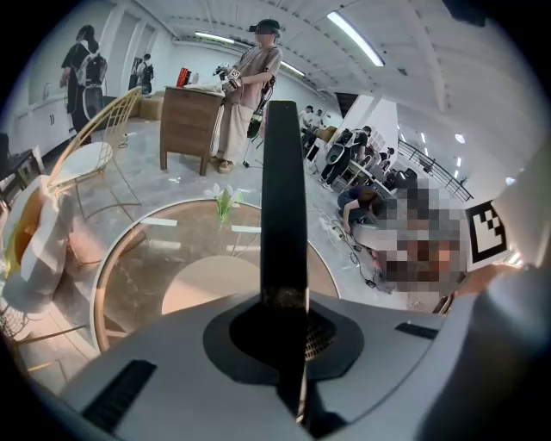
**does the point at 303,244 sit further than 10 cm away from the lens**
no

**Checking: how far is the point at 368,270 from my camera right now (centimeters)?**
around 132 cm

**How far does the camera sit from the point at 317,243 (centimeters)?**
around 125 cm

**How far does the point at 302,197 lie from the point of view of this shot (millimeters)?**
around 76 mm

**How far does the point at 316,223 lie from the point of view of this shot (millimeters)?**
around 1490 mm

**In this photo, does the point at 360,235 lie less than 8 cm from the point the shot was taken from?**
no

